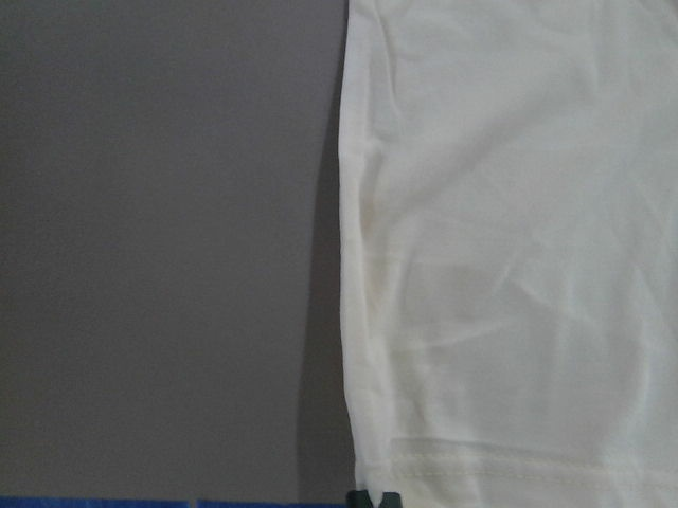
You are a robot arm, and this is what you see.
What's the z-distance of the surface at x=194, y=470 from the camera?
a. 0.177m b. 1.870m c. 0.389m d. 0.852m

a.

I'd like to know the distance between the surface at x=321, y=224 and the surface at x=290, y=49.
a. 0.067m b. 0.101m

a.

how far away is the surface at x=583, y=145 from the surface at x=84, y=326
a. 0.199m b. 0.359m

a.

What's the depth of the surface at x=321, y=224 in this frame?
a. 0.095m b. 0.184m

b.

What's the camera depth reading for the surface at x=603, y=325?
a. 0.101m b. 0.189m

b.

